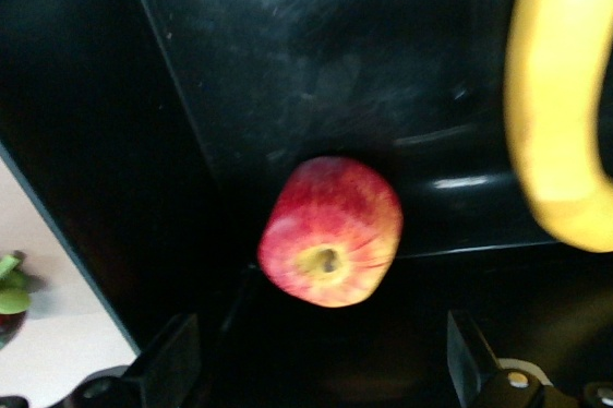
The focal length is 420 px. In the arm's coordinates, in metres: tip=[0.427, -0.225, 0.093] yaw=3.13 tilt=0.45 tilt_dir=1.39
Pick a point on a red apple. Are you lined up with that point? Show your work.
Red apple: pixel (332, 232)
Going straight down, the gripper lands at: (335, 257)
Gap right in the picture ≈ -0.001 m
Gap up in the picture ≈ 0.014 m
Picture right, in the arm's axes = (cos(yaw), sin(yaw)) = (cos(3.13), sin(3.13)) = (-1.000, 0.012)
Picture up, in the arm's axes = (-sin(yaw), cos(yaw)) = (-0.012, -1.000)
Move = gap right · picture right + gap up · picture up = -0.001 · (-1.000, 0.012) + 0.014 · (-0.012, -1.000) = (0.001, -0.014) m
New position = tip + move = (0.427, -0.225) + (0.001, -0.014) = (0.428, -0.239) m
Distance to move = √(0.001² + (-0.014)²) = 0.014 m
Lined up (within 0.02 m)? 0.014 < 0.02, so yes
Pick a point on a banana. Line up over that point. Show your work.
Banana: pixel (567, 81)
Going straight down, the gripper lands at: (335, 257)
Gap right in the picture ≈ 0.097 m
Gap up in the picture ≈ 0.074 m
Picture right, in the arm's axes = (cos(yaw), sin(yaw)) = (cos(3.13), sin(3.13)) = (-1.000, 0.012)
Picture up, in the arm's axes = (-sin(yaw), cos(yaw)) = (-0.012, -1.000)
Move = gap right · picture right + gap up · picture up = 0.097 · (-1.000, 0.012) + 0.074 · (-0.012, -1.000) = (-0.098, -0.073) m
New position = tip + move = (0.427, -0.225) + (-0.098, -0.073) = (0.329, -0.298) m
Distance to move = √((-0.098)² + (-0.073)²) = 0.122 m
Lined up to begin with (within 0.02 m)? 0.122 ≥ 0.02, so no
